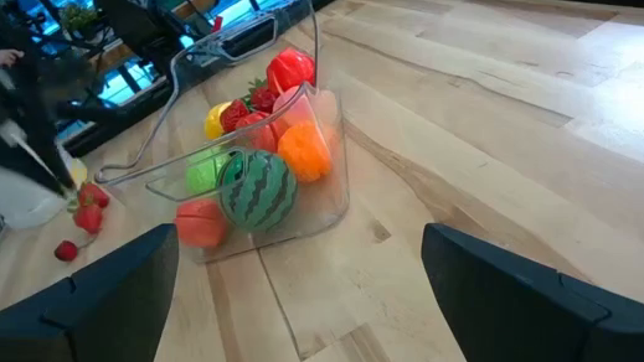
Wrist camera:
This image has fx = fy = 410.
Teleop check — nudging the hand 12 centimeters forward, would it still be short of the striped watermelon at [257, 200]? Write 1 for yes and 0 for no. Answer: 1
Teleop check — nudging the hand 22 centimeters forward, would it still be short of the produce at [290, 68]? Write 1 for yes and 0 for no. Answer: 1
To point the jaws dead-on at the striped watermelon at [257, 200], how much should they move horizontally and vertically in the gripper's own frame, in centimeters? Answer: left 2.3 centimeters, then down 6.3 centimeters
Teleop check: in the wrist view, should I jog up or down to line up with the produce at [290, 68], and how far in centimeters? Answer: up 1.0 centimeters
